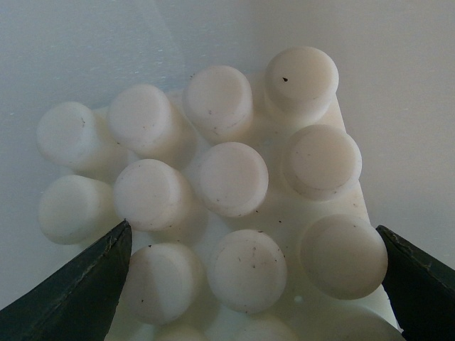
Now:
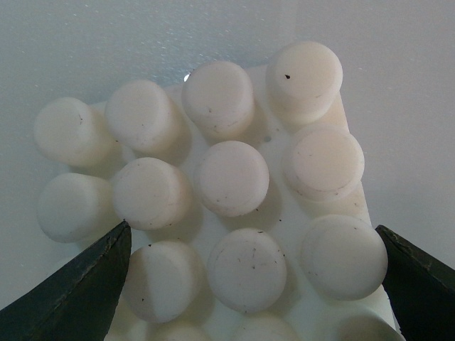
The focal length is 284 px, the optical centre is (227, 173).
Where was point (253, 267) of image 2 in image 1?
moved
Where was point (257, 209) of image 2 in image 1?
moved
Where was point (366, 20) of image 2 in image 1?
out of view
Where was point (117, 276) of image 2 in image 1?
on the gripper
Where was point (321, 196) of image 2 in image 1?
moved
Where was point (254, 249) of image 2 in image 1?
moved
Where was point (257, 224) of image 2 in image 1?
moved
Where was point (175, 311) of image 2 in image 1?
moved
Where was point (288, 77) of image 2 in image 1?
moved
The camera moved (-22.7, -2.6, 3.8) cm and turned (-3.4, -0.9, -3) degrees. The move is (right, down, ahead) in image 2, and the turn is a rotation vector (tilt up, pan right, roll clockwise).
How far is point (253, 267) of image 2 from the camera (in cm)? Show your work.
In image 1: it moved, so can't triangulate
Estimated depth ≈ 8.9 cm
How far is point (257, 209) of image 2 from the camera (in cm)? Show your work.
In image 1: it moved, so can't triangulate
Estimated depth ≈ 10.7 cm
